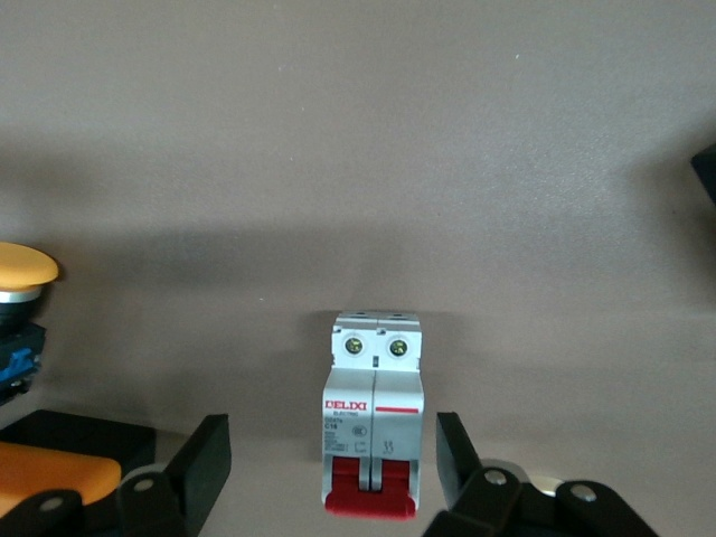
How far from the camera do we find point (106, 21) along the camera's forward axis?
0.657 ft

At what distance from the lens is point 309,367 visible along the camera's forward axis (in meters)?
0.22

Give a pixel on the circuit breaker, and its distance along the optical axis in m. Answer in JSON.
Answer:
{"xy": [374, 411], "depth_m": 0.155}

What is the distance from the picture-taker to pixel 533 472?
0.21m

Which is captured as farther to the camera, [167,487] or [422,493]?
[422,493]

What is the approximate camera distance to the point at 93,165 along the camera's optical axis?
210 mm

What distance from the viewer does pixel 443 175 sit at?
198 mm

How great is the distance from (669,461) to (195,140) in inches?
10.88

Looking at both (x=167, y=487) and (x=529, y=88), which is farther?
(x=529, y=88)

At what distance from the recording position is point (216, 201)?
0.682 feet

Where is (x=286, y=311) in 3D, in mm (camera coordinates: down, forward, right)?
(20, 213, -36)

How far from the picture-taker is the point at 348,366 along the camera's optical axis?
0.17 m

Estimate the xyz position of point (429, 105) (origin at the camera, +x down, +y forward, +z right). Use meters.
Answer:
(-0.074, 0.195, 0.031)

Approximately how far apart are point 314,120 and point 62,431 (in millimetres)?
202

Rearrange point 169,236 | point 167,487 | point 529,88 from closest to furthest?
point 167,487
point 529,88
point 169,236

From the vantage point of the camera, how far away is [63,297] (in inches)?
8.70

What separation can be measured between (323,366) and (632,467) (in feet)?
0.52

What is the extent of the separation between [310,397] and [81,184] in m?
0.15
